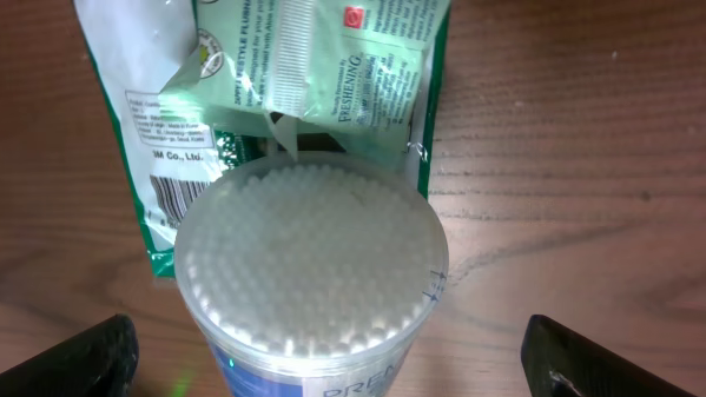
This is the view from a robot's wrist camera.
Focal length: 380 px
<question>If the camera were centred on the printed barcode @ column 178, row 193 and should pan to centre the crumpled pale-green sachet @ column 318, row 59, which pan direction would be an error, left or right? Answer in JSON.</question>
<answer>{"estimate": "left"}</answer>
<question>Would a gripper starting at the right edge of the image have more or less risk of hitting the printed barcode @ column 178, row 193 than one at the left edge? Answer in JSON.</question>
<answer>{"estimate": "less"}</answer>
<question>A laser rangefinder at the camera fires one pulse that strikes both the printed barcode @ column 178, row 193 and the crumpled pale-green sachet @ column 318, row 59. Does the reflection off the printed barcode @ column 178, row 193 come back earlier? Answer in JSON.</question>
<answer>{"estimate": "no"}</answer>
